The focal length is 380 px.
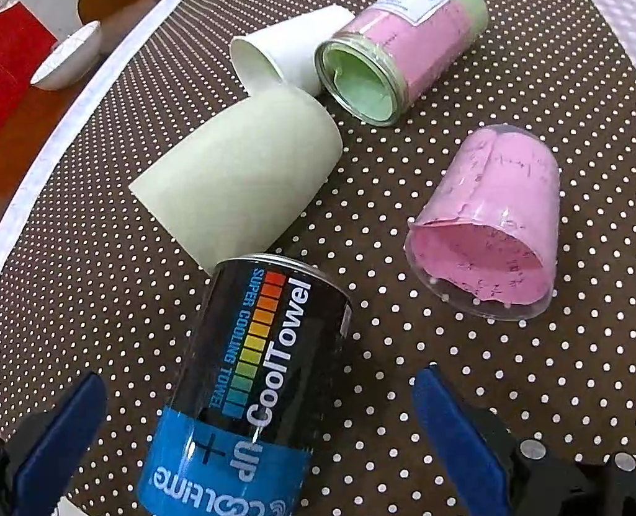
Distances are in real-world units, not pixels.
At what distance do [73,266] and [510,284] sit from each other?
1.048ft

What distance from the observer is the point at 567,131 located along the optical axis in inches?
7.89

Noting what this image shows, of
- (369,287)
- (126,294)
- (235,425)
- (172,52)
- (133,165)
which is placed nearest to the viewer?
(235,425)

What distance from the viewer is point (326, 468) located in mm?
159

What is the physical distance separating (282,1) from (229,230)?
1.217 feet

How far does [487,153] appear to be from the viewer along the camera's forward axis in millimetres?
146

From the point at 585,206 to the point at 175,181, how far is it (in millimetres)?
220

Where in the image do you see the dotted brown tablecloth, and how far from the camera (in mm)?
(578, 388), 141 mm

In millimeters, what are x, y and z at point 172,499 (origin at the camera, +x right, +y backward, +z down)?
(-48, -107, 85)

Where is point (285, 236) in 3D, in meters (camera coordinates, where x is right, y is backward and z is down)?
(-0.019, -0.227, -0.013)

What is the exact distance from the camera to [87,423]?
0.085 m

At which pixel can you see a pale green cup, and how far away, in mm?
(246, 179), 176 mm

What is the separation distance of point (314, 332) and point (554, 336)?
0.385ft

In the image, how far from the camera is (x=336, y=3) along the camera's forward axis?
1.148 ft

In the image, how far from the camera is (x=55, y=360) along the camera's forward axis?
235 mm

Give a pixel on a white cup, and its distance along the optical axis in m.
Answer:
(289, 52), 0.224 m

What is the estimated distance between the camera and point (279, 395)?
0.127 metres

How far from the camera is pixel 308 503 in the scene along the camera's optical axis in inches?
6.00

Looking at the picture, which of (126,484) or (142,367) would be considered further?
(142,367)

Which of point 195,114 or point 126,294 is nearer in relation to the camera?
point 126,294

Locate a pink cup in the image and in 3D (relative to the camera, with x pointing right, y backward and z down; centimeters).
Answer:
(494, 223), at (6.1, -12.2, -1.2)
